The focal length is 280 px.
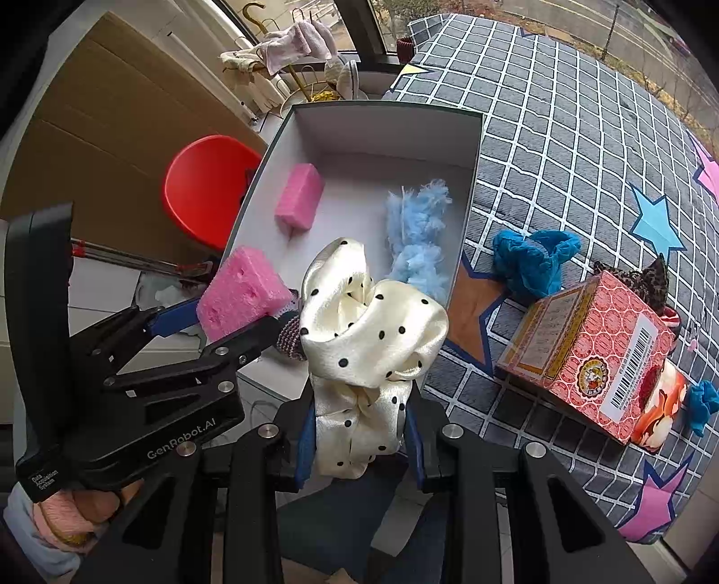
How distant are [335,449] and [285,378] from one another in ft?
0.549

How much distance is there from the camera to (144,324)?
0.137m

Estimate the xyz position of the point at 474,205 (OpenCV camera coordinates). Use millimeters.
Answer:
(124, -113, 274)

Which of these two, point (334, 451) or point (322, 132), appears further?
point (322, 132)

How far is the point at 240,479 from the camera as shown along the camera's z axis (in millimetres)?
55

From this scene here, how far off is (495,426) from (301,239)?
0.995ft

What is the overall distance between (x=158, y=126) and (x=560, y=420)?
98.0 cm

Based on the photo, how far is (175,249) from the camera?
75.0cm

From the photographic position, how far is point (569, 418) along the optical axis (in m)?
0.221

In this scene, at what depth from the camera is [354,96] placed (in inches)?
32.71

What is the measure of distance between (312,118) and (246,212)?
5.26 inches

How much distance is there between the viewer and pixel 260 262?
6.07 inches

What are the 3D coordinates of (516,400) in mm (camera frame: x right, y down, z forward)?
(158, 95, 242)

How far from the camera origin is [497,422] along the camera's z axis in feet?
0.798

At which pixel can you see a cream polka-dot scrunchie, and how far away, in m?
(373,333), 0.092 m

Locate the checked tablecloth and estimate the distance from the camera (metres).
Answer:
(562,148), 0.244 metres

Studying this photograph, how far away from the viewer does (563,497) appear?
0.045 metres

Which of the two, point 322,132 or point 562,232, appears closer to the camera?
point 562,232

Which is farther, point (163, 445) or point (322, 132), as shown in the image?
point (322, 132)
